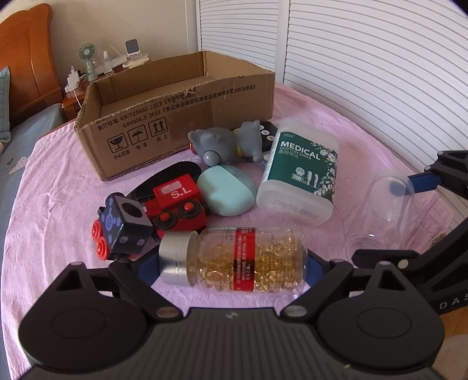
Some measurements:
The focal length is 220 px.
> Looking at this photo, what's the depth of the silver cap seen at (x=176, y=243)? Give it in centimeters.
Approx. 13.1 cm.
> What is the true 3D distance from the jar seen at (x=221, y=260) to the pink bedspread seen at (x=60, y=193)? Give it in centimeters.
Approx. 23.9 cm.
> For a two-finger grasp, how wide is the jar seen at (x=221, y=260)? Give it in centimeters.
Approx. 4.0 cm.
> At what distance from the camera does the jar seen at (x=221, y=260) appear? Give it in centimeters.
Approx. 12.3 cm.
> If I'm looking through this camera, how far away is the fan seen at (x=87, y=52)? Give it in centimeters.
Approx. 70.2 cm.
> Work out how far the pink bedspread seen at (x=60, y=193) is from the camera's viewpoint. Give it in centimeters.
Approx. 21.9 cm.
